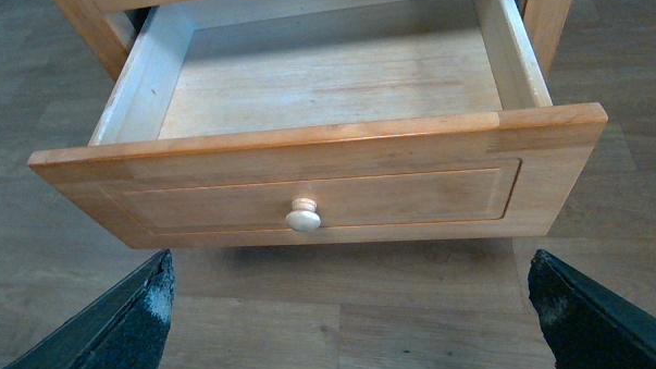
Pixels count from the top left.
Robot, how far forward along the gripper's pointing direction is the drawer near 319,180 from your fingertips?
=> Approx. 0.166 m
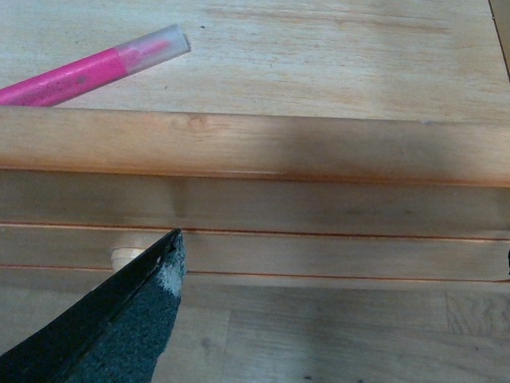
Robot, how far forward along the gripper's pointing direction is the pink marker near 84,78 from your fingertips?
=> Approx. 0.118 m
